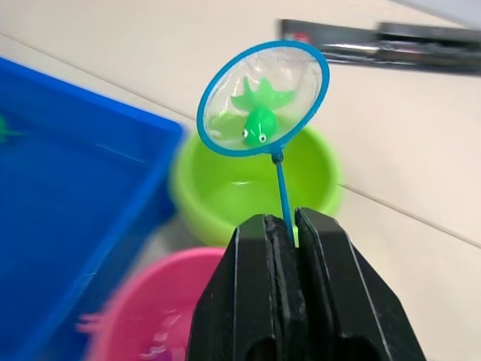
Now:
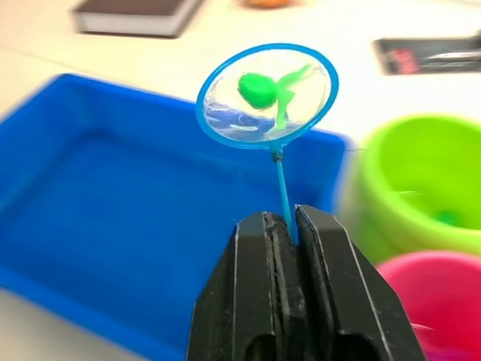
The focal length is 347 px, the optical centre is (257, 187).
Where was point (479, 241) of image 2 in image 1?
hidden
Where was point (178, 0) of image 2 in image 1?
out of view
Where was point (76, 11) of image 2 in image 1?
out of view
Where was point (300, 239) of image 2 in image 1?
on the gripper
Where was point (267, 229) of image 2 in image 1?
on the gripper
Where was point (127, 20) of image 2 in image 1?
out of view
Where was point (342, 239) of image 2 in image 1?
on the gripper
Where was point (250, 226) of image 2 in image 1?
on the gripper
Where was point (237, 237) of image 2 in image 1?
on the gripper
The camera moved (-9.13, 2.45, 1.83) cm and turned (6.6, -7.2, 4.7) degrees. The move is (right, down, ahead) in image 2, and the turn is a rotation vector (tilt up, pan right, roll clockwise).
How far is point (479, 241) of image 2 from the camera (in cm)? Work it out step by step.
Same point in image 1: hidden, so can't triangulate
Depth ≈ 18.9 cm
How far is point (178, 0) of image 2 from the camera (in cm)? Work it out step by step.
Same point in image 1: out of view, so can't triangulate
Depth ≈ 51.3 cm
